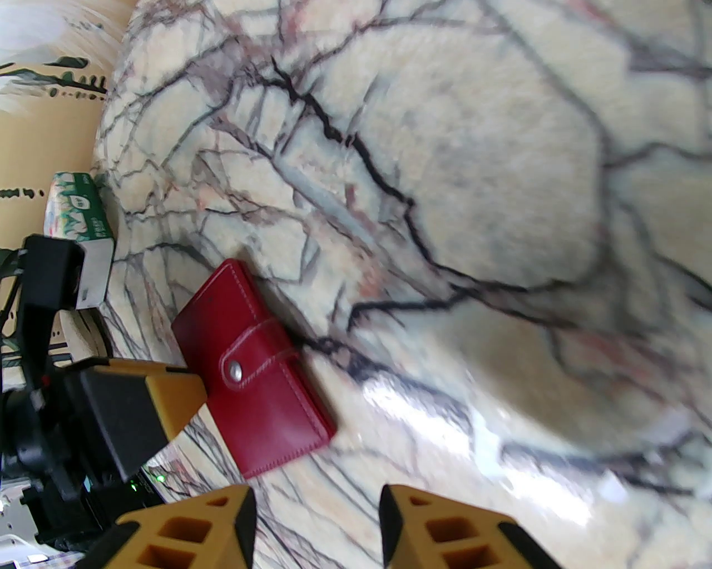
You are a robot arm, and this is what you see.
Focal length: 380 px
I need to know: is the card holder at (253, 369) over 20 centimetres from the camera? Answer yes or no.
No

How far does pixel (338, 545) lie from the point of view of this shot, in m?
The depth is 0.168 metres.

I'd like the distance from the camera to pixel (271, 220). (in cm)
It's about 17.9 centimetres away.

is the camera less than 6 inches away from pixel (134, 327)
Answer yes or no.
No

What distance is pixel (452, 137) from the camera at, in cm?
About 11.9 centimetres from the camera.

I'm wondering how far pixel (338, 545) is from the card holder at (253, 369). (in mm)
I get 111 millimetres.

